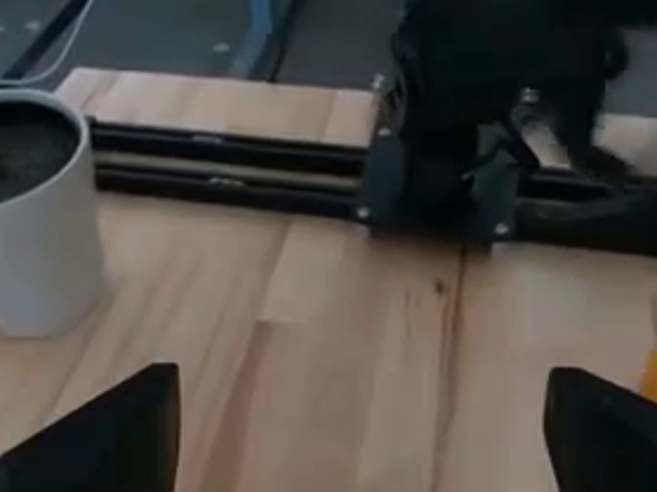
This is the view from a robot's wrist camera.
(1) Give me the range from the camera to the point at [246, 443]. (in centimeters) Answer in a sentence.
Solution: Its depth is about 48.4 centimeters.
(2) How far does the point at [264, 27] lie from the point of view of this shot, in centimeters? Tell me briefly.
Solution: Maybe 242.2 centimeters.
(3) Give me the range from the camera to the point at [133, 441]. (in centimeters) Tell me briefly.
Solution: Somewhere near 8.0 centimeters.
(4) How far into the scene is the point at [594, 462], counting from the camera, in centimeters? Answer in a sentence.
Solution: It's 9.3 centimeters away.
